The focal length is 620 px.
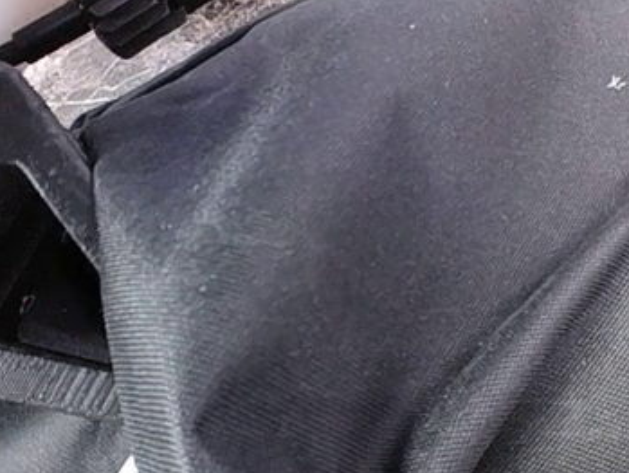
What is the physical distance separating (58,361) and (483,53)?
0.389 ft

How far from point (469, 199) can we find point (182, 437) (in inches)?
3.15

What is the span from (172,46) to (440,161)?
31.2 centimetres

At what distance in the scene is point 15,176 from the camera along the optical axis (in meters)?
0.110

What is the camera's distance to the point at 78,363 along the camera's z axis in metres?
0.111

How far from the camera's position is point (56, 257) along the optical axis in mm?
129

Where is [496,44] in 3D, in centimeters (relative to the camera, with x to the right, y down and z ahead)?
(4.5, -4.8, 14.5)

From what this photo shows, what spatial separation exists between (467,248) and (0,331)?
0.100m

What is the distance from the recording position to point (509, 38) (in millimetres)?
146

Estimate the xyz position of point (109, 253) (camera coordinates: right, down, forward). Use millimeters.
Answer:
(-38, 3, 110)

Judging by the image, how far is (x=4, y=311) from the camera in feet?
0.391

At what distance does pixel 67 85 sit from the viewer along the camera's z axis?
413 mm

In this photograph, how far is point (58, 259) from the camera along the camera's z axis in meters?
0.129

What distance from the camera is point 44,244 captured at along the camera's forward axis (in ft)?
0.411

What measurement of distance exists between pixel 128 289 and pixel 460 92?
0.286ft

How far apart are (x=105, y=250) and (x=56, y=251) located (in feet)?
0.083

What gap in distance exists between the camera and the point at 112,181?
0.122 metres

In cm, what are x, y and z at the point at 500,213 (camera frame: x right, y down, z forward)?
(4.0, -0.5, 13.1)
